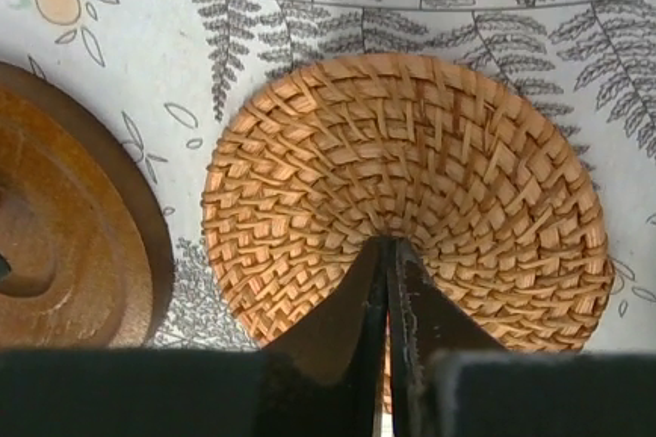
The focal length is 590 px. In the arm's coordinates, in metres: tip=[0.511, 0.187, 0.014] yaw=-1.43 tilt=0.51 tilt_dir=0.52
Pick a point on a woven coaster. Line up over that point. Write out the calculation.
Woven coaster: at (354, 148)
Going straight down, the gripper lands at: (395, 235)
Error right in the image ≈ -0.009 m
Error up in the image ≈ 0.025 m
Image right, in the arm's axes = (cos(yaw), sin(yaw)) = (cos(-1.43), sin(-1.43)) = (0.140, -0.990)
Image up, in the arm's axes = (-sin(yaw), cos(yaw)) = (0.990, 0.140)
Move = error right · image right + error up · image up = -0.009 · (0.140, -0.990) + 0.025 · (0.990, 0.140) = (0.023, 0.012) m
New position = tip + move = (0.511, 0.187) + (0.023, 0.012) = (0.534, 0.199) m
Length of the move = √(0.023² + 0.012²) = 0.026 m
Lined up to begin with (within 0.02 m)? 0.026 ≥ 0.02, so no
